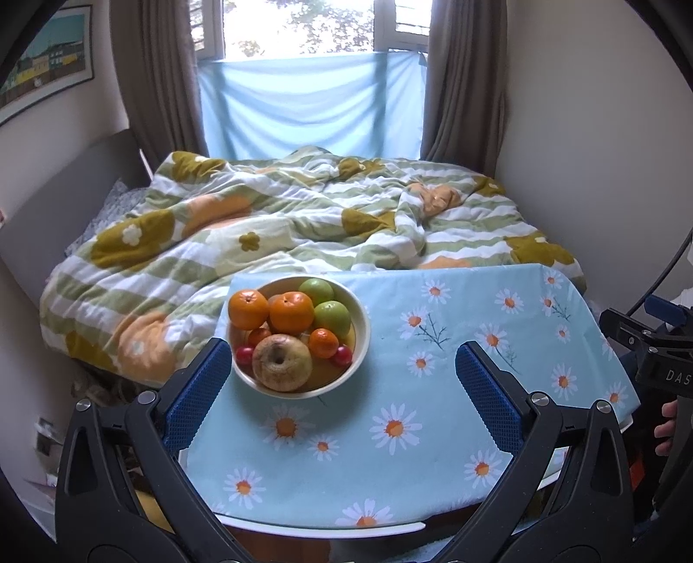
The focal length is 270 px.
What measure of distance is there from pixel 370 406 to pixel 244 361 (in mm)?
169

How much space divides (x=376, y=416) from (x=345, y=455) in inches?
2.49

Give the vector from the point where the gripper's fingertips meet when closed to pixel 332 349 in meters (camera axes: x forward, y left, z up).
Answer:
(0.180, 0.014, -0.067)

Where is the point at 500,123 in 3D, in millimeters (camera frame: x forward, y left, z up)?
(1129, -847, 772)

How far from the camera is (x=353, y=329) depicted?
1.234ft

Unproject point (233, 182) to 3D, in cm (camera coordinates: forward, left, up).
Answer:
(87.2, 40.1, 29.7)

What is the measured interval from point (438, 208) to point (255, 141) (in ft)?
3.723

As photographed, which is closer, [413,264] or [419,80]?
[413,264]

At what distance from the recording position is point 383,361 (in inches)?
13.76

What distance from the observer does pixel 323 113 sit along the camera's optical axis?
53.36 inches

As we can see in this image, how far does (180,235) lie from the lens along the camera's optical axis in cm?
77.6

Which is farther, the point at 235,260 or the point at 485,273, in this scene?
the point at 235,260

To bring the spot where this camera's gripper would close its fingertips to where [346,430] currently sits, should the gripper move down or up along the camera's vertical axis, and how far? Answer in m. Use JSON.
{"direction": "down", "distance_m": 0.165}

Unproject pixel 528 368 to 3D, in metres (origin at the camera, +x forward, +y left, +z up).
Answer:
(0.320, -0.284, -0.160)

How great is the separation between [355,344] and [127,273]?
775 mm

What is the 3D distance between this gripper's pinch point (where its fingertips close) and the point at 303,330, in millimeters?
207

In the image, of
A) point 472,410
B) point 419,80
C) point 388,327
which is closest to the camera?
point 472,410

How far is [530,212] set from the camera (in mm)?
1052

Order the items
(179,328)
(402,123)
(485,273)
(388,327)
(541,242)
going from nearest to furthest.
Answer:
(388,327)
(485,273)
(179,328)
(541,242)
(402,123)

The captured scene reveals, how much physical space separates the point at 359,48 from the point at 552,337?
61.86 inches

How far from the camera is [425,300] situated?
0.427 metres

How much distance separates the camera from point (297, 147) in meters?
1.468

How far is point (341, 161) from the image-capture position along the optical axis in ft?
4.133

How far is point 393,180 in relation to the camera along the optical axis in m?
1.084

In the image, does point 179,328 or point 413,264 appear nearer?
point 179,328

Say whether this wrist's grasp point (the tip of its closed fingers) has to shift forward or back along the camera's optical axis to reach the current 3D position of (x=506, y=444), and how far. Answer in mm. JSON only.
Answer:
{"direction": "back", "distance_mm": 69}

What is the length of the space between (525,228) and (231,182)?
1.078m
